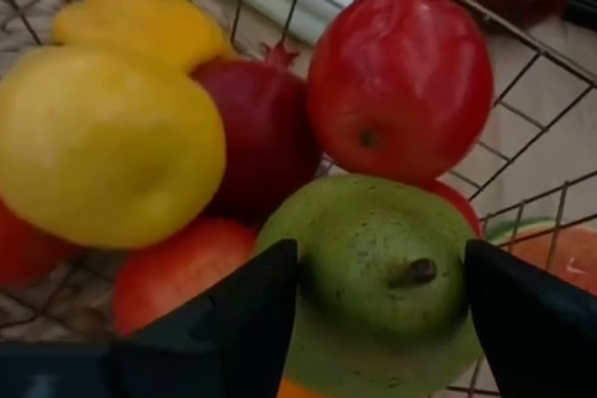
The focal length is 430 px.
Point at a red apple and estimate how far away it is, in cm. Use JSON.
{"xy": [402, 84], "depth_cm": 15.8}
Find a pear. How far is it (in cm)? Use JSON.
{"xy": [373, 283], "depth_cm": 9.3}
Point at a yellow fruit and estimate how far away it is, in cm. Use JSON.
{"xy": [99, 144], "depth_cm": 12.8}
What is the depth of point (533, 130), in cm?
37.7
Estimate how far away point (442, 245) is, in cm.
10.0
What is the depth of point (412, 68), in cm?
15.8
